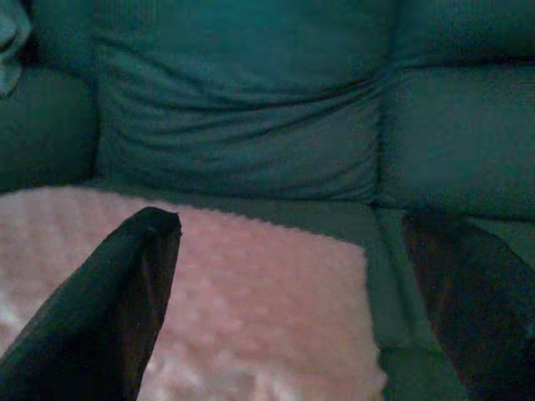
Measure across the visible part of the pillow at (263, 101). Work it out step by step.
Actual size ≈ 46.2 cm
Opposite edges: (99, 101), (379, 101)
Size in pixels = 379 - 99 = 280 px
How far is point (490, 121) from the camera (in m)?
0.481
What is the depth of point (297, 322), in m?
0.235
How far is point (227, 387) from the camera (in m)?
0.189
